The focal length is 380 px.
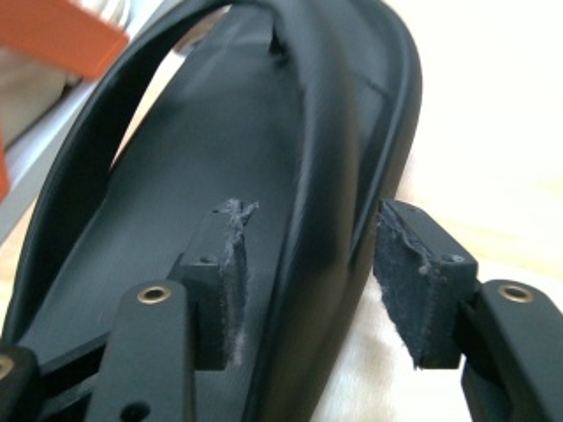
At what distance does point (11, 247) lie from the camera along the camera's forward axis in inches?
6.44

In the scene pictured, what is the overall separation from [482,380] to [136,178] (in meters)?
0.154

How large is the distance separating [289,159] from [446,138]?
0.234ft

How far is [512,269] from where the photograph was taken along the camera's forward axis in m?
0.134

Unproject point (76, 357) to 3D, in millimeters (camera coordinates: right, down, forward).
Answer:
(-33, 24, 62)

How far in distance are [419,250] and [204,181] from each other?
11.2 cm

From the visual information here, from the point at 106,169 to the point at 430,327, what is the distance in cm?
15.0

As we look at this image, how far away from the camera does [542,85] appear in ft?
0.595

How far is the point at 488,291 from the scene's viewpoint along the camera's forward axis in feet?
0.219

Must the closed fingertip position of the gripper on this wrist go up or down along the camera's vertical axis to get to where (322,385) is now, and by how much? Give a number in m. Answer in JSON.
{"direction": "down", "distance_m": 0.048}

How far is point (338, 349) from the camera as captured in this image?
12.4 centimetres

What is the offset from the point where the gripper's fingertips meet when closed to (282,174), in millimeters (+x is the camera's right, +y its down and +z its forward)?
(-8, -22, 50)

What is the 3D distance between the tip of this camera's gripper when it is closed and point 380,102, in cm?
6.9

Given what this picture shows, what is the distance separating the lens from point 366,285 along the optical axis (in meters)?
0.127

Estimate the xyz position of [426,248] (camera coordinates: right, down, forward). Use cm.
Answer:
(2.8, 0.7, 7.4)

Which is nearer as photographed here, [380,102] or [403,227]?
[403,227]

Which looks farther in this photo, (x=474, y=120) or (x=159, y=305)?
(x=474, y=120)

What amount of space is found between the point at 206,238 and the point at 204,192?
0.088 metres

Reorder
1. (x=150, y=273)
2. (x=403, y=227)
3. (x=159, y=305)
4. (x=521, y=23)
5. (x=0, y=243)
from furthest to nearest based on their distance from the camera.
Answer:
(x=521, y=23) → (x=0, y=243) → (x=150, y=273) → (x=403, y=227) → (x=159, y=305)

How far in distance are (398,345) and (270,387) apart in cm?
5.9

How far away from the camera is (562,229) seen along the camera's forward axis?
0.141 m

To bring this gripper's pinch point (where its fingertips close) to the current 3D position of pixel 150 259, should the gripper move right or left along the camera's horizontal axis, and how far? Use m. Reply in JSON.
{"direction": "left", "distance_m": 0.059}

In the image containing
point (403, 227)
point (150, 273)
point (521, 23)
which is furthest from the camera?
point (521, 23)

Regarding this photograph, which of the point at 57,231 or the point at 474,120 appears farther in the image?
the point at 474,120

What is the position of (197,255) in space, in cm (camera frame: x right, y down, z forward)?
(-1.6, 0.8, 7.3)

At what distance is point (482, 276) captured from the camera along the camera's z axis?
135 mm

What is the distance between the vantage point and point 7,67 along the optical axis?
0.162 metres
